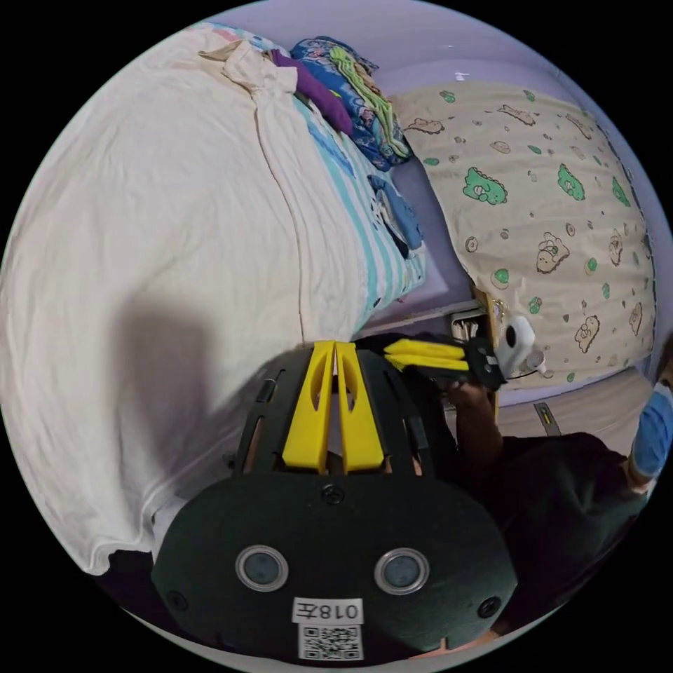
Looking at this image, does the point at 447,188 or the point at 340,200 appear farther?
the point at 447,188

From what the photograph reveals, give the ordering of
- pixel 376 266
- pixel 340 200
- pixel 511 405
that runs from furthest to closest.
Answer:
1. pixel 511 405
2. pixel 376 266
3. pixel 340 200

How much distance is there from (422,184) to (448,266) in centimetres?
66.5

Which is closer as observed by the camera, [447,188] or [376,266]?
[376,266]

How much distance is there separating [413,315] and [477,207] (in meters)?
0.909

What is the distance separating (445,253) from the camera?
126.9cm

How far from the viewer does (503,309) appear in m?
1.093

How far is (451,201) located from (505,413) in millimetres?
1869

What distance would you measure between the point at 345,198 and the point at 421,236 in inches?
37.94

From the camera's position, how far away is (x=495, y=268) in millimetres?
1081

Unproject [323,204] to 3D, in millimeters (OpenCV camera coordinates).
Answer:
(-29, -259, 317)

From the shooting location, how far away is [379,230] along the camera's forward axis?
26.83 inches

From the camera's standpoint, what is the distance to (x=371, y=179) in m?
0.782

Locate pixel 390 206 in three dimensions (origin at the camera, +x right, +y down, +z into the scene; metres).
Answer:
(0.253, -0.663, 0.811)

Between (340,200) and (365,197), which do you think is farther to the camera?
(365,197)

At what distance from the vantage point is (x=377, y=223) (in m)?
0.724

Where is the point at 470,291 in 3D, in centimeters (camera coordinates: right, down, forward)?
(99.6, -38.5, 127.3)

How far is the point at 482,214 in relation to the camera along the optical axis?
0.955m

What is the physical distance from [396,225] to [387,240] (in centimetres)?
21.1

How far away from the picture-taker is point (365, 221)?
1.683 ft

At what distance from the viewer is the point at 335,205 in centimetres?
36.1

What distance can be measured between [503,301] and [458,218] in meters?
0.666

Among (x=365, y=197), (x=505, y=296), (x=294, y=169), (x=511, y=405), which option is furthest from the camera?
(x=511, y=405)
